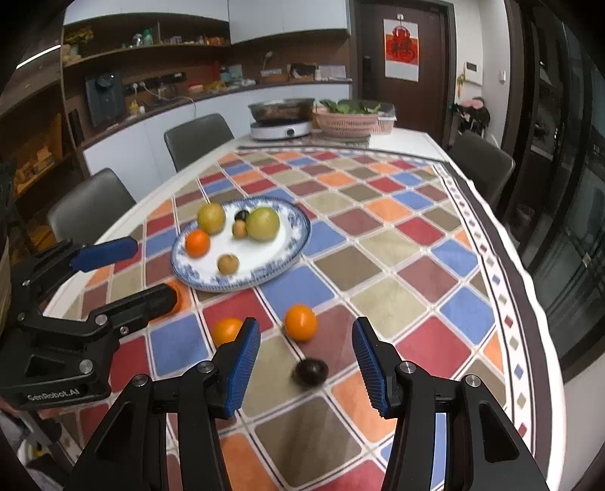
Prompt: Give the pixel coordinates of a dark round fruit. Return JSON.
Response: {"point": [309, 372]}

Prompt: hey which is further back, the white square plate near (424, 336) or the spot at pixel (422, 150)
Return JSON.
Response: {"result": null}

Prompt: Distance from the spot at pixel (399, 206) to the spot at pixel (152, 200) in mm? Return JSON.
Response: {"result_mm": 589}

